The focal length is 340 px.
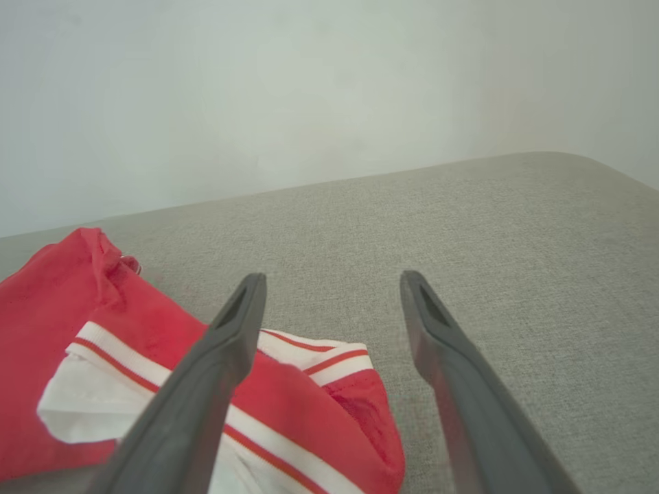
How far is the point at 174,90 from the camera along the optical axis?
552mm

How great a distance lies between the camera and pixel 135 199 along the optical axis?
0.633 metres

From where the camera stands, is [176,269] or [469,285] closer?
[469,285]

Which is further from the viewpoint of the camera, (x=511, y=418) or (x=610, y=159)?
(x=610, y=159)

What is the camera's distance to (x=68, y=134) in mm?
580

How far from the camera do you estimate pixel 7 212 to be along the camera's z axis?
0.640 metres

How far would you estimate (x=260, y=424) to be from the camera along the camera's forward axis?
5.23 inches

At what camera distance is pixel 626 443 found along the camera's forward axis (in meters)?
0.132

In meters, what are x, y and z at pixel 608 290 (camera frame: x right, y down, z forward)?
(0.180, 0.028, 0.202)

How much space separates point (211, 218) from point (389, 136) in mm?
344

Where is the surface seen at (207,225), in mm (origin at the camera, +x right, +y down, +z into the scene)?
(-130, -23, 369)

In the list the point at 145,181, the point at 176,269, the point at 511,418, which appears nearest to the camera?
the point at 511,418

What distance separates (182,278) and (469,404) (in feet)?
0.863

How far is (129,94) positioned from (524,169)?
588mm

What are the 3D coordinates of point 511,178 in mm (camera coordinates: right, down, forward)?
(198, -75, 362)

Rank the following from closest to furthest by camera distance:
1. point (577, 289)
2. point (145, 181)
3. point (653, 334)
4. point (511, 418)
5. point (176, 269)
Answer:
1. point (511, 418)
2. point (653, 334)
3. point (577, 289)
4. point (176, 269)
5. point (145, 181)

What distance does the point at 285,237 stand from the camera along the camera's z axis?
313 millimetres

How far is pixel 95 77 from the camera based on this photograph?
0.542 m

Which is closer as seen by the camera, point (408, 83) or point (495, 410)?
point (495, 410)

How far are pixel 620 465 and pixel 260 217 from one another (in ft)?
1.100

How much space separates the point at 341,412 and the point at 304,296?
0.346ft

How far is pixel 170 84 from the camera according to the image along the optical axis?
54.9 cm

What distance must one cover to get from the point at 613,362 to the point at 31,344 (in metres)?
0.324
